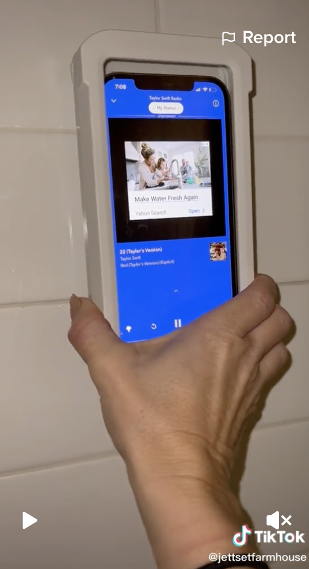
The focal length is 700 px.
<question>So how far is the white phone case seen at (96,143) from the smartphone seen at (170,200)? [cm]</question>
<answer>Best guess: 4.9 cm.</answer>
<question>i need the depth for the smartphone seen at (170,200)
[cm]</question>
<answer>The camera is 36.8 cm from the smartphone seen at (170,200).</answer>
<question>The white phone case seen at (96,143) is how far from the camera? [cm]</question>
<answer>I'd estimate 35.1 cm.</answer>
